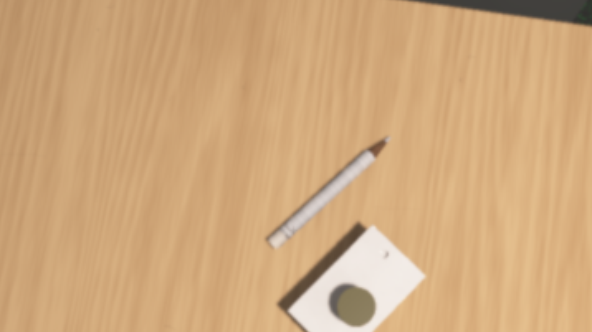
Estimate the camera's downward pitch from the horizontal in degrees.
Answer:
76 degrees
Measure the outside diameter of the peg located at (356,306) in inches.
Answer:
1.3 inches
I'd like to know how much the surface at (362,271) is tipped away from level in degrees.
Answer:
0 degrees
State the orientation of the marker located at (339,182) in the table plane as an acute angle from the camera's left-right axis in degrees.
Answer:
42 degrees
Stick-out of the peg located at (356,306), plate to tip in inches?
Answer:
1.1 inches
